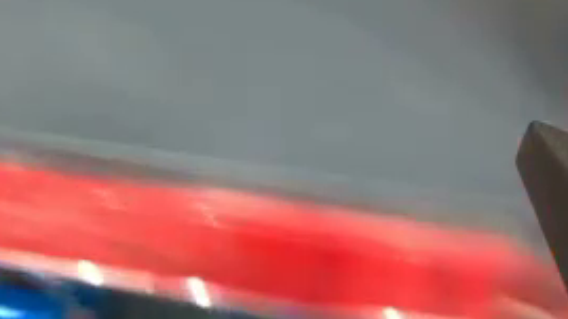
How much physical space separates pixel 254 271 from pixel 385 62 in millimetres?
88

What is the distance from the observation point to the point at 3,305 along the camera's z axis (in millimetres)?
455

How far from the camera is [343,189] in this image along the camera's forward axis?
0.22m

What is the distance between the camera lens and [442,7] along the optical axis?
0.27m

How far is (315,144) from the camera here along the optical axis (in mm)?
228

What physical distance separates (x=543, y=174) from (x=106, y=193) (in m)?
0.14

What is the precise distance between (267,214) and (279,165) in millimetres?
17

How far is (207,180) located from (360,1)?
0.325ft

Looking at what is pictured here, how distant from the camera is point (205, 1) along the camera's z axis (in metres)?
0.27

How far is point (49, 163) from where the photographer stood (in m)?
0.22

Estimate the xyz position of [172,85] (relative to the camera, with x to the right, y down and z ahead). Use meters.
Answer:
(-0.040, -0.026, 0.240)

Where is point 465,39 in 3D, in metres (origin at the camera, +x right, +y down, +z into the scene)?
(0.065, -0.044, 0.260)

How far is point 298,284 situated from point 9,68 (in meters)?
0.13

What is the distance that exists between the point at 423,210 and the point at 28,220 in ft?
0.42

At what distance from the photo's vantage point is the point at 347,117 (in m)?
0.24

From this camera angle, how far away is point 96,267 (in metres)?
0.23

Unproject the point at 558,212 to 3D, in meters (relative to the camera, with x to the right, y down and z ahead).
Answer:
(0.044, 0.009, 0.117)

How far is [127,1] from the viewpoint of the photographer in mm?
264
